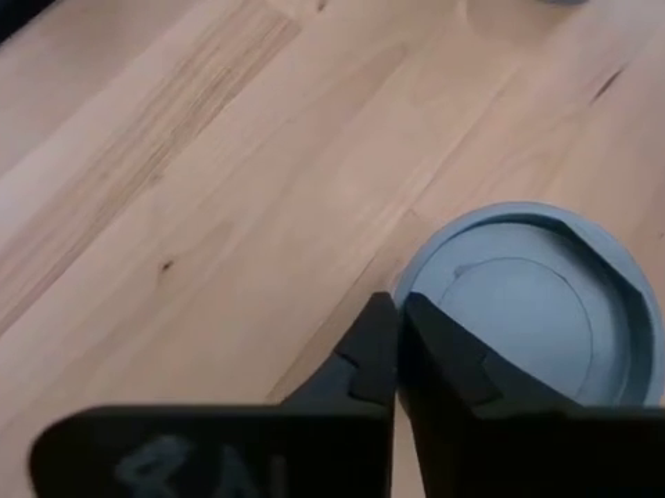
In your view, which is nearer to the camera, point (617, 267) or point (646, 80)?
point (617, 267)

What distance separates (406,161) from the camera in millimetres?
208

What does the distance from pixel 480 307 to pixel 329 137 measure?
0.402ft

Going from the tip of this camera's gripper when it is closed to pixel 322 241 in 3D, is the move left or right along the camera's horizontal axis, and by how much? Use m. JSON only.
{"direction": "left", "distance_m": 0.020}

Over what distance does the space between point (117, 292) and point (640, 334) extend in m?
0.18

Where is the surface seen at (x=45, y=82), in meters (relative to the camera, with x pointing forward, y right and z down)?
(0.203, -0.128, -0.075)

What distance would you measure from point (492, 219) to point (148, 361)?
0.14 m

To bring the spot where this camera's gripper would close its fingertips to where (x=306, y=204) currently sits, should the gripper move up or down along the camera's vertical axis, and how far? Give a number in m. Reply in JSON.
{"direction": "up", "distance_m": 0.039}

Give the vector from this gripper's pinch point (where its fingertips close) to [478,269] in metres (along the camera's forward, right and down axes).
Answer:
(0.006, 0.022, -0.013)

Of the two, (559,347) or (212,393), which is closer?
(559,347)

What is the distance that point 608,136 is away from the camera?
22.0 centimetres

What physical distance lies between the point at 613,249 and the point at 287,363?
0.408 ft

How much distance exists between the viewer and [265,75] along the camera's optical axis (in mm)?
212

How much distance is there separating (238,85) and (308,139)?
0.137 ft

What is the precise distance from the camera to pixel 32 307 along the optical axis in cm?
18.0

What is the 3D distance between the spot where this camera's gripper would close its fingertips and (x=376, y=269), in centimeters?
8.7

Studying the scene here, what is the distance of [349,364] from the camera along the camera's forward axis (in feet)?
0.23

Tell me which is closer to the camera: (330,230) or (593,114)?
(330,230)

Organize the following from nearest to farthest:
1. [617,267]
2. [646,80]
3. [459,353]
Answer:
[459,353] → [617,267] → [646,80]

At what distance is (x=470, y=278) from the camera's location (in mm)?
113

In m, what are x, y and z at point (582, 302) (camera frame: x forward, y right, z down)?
(0.113, 0.066, 0.014)

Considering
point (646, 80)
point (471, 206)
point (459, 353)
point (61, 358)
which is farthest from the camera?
point (646, 80)

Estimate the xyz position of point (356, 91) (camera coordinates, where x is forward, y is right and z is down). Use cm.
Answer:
(21.4, 1.2, -7.6)

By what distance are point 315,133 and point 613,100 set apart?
15.7 cm

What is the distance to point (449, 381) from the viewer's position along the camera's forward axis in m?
0.07

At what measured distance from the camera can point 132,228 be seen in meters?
0.19

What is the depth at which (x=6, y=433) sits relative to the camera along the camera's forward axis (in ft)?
0.55
